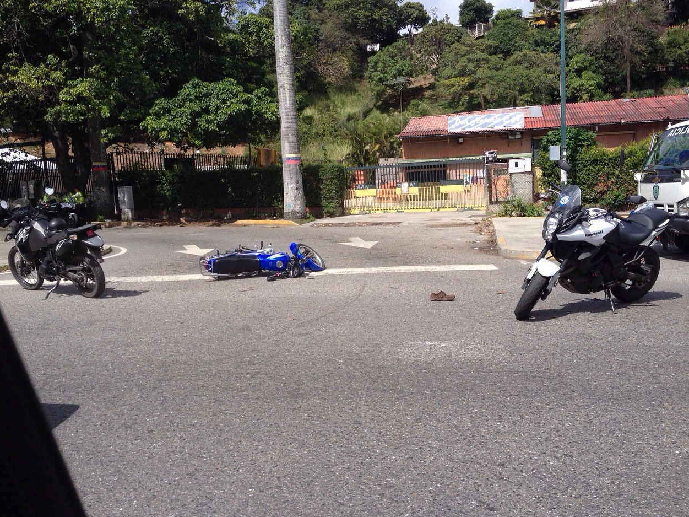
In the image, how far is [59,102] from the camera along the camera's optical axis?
1911 centimetres

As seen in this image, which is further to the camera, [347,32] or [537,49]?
[347,32]

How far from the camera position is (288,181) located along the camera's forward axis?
65.8 feet

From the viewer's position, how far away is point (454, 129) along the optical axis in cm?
3645

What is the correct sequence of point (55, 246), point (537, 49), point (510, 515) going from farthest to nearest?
point (537, 49), point (55, 246), point (510, 515)

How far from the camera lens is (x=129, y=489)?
340cm

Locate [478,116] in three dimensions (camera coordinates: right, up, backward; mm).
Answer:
(7727, 8154, -36570)

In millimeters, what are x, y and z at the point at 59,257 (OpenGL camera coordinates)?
(-3747, 18, -8383)

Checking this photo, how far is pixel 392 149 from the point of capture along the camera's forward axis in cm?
4196

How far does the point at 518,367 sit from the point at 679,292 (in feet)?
12.5

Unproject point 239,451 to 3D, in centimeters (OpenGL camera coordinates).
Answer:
(-62, -115, -380)

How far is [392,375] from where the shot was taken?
510cm

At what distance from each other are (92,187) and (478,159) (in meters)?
14.2

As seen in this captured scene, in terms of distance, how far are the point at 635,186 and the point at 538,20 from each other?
46.9 meters

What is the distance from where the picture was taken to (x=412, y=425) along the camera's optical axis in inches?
161

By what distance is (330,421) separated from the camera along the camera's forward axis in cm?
421

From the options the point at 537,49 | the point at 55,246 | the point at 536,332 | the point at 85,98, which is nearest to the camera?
the point at 536,332

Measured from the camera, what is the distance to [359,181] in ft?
76.4

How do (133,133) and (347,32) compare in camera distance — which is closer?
(133,133)

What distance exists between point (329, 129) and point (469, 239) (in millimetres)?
38538

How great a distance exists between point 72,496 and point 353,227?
16576mm

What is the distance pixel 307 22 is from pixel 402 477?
62.6 metres

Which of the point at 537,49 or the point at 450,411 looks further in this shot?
the point at 537,49
